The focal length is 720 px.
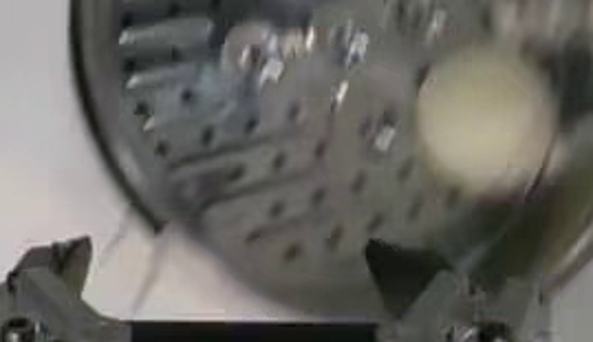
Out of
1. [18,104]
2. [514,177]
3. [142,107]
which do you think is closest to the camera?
[142,107]

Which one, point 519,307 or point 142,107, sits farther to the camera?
point 142,107

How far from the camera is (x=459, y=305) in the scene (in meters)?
0.184

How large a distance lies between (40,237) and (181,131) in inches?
6.86

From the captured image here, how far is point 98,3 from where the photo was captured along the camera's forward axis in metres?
0.347

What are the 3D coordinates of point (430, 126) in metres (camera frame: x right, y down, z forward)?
(0.070, -0.025, 0.401)

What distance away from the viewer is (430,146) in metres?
0.405

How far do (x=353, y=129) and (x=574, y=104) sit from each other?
0.115m

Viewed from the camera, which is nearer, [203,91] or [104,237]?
[203,91]

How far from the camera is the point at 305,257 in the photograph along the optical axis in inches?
15.29

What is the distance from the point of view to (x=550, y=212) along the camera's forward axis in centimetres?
38.4

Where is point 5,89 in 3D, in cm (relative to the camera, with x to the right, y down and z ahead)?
(-20.2, -5.5, 47.6)

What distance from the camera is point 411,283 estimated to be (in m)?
0.205

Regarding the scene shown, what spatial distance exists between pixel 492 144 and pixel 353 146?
70 mm

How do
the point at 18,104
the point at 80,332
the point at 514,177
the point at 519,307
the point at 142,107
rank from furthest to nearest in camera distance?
the point at 18,104, the point at 514,177, the point at 142,107, the point at 519,307, the point at 80,332

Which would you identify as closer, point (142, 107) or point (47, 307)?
point (47, 307)

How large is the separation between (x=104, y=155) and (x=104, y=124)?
15 millimetres

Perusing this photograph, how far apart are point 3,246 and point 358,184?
0.244m

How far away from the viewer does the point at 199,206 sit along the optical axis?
0.369 m

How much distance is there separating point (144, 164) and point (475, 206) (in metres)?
0.186

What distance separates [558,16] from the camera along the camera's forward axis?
0.434m

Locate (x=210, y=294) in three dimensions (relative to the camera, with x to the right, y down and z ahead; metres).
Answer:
(-0.039, 0.053, 0.322)

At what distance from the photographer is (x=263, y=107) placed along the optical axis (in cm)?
38.4
